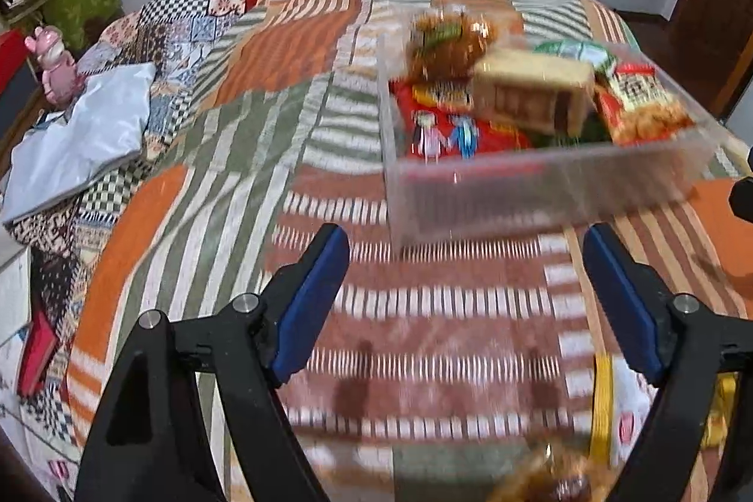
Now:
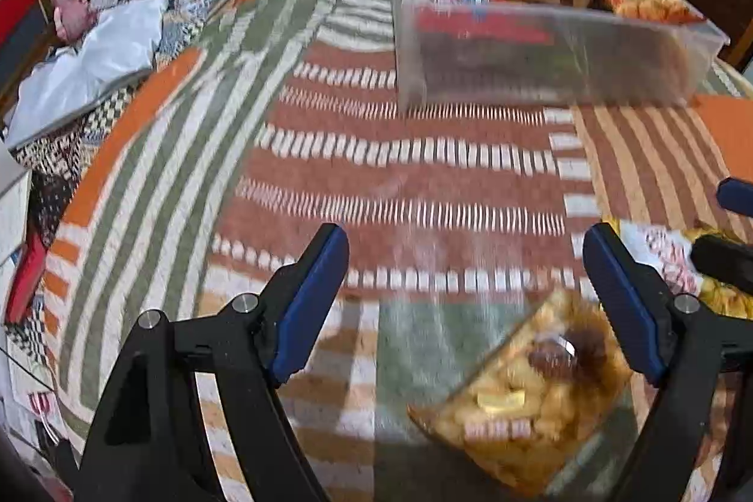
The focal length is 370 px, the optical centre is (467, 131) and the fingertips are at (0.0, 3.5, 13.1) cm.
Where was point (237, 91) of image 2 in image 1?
[229, 227]
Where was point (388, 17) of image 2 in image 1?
[375, 128]
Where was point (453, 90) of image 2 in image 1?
[446, 228]
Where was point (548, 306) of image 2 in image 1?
[541, 459]
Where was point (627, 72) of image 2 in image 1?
[623, 189]
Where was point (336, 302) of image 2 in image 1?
[354, 447]
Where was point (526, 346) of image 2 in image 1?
[523, 489]
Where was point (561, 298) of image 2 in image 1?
[553, 452]
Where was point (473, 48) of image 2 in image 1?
[465, 189]
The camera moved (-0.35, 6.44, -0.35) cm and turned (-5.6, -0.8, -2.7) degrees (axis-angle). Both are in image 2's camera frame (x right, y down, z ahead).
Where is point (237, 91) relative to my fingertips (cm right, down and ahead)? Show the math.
Match in image 1: (229, 227)
Lens distortion: too large to triangulate
Depth ≈ 21.8 cm
Right of the camera ≈ -15.9 cm
Down from the camera ≈ -2.7 cm
From the fingertips = (right, down, depth) - fingertips = (-15.9, -2.7, 21.8) - (0.0, 3.5, 13.1) = (-15.9, -6.2, 8.7) cm
Is that point where the fingertips would close? no
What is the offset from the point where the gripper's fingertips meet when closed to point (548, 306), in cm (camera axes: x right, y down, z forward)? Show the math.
Match in image 1: (541, 459)
Lens distortion: too large to triangulate
Depth ≈ 12.3 cm
Right of the camera ≈ 3.0 cm
Down from the camera ≈ 6.5 cm
From the fingertips = (right, down, depth) - fingertips = (3.0, 6.5, 12.3) - (0.0, 3.5, 13.1) = (3.0, 3.0, -0.8) cm
Is that point where the fingertips would close? no
